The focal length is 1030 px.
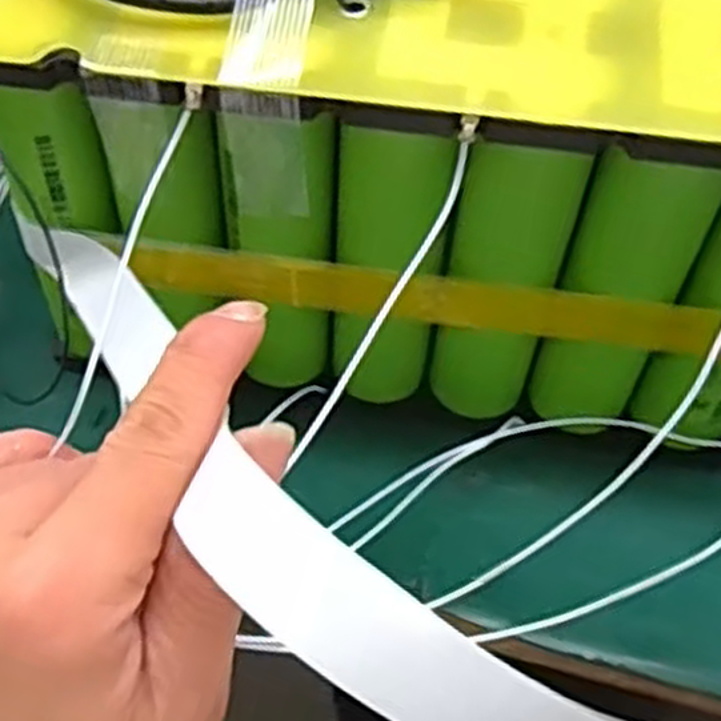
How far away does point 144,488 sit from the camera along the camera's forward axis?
0.637ft

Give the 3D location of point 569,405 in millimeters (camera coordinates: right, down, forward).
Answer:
(69, 15, 356)

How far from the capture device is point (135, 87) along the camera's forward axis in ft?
0.845

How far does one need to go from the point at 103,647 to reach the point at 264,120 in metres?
0.141

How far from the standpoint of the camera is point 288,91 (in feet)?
0.829

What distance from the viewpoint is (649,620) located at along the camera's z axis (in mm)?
334

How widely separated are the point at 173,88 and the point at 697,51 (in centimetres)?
13.1

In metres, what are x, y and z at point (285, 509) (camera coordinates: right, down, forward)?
(-0.014, 0.026, 0.182)

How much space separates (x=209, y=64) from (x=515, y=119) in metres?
0.077

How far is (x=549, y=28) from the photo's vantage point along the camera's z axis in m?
0.269

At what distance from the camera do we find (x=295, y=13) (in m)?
0.257

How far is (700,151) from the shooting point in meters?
0.253

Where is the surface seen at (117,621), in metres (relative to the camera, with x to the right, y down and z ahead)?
(-0.044, 0.047, 0.183)

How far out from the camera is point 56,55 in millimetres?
258

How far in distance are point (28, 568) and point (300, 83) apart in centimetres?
13.7

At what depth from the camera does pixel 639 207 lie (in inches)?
10.95
